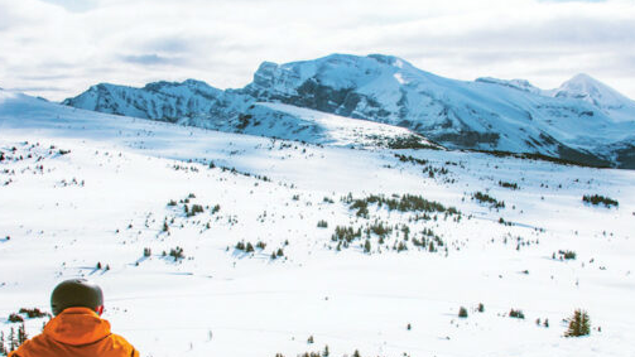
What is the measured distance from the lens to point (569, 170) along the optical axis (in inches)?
1392

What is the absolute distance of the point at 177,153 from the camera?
3348 cm

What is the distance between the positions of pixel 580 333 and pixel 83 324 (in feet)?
25.5

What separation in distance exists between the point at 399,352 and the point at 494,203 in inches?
740

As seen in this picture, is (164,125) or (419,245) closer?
(419,245)

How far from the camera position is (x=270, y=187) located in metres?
24.1

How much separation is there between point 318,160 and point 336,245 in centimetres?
1804

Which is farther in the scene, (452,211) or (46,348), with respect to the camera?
(452,211)

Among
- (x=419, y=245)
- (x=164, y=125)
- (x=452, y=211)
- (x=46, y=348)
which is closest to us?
(x=46, y=348)

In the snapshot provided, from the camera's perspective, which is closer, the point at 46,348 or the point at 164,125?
the point at 46,348

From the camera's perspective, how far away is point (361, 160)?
115 feet

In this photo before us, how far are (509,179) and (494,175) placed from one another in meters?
1.07

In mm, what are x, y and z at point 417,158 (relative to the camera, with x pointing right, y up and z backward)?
(6909, 1341, -38313)

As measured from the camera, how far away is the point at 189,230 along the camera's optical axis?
53.3 feet

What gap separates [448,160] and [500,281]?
1044 inches

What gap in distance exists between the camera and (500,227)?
66.9 ft

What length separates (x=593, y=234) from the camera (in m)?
20.1

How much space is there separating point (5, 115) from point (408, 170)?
28.9 metres

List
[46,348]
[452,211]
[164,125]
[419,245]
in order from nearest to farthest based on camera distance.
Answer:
1. [46,348]
2. [419,245]
3. [452,211]
4. [164,125]

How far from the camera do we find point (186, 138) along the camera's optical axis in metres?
39.2

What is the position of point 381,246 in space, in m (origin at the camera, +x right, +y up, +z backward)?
(1.88, -1.98, -15.99)

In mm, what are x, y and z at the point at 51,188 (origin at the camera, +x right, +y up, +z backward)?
(-9463, -390, -20170)

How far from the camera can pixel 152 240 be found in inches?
601
